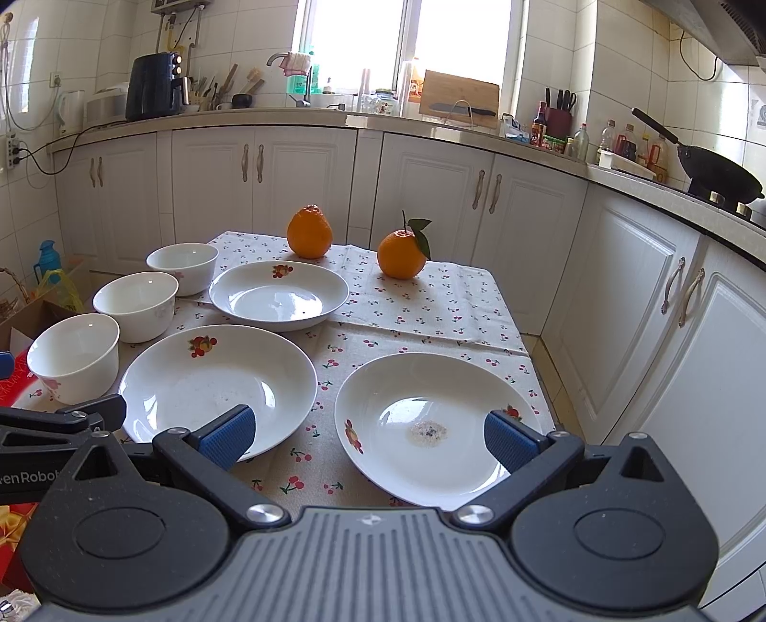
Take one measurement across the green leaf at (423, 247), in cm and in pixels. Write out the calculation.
Physical span ≈ 5.2 cm
Edges: (417, 229), (427, 259)
Span in the image = √((427 − 417)² + (259 − 229)²) = 32 px
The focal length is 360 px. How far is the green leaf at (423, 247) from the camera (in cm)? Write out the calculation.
Depth = focal length × physical span ÷ span in the image = 360 × 5.2 ÷ 32 = 58.5 cm
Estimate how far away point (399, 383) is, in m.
0.344
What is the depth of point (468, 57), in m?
1.327
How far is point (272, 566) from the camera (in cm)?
4.3
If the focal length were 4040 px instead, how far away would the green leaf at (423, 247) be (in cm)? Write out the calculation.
Depth = focal length × physical span ÷ span in the image = 4040 × 5.2 ÷ 32 = 656.5 cm
